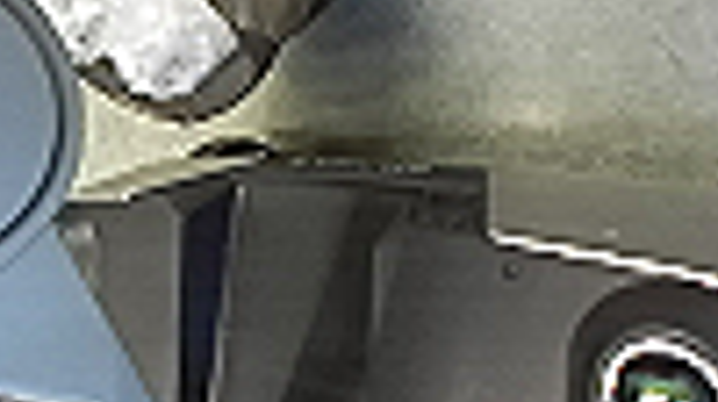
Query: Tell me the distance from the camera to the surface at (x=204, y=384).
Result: The surface at (x=204, y=384) sits about 53.8 cm away.
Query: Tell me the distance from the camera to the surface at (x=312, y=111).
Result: The surface at (x=312, y=111) sits about 77.2 cm away.
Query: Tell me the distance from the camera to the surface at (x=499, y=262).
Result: The surface at (x=499, y=262) sits about 32.5 cm away.
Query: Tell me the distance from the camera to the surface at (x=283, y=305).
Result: The surface at (x=283, y=305) sits about 50.0 cm away.
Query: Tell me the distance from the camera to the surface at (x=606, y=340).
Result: The surface at (x=606, y=340) sits about 28.2 cm away.
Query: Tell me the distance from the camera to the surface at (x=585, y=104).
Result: The surface at (x=585, y=104) sits about 54.7 cm away.
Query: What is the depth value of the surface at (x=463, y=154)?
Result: Somewhere near 64.2 cm.
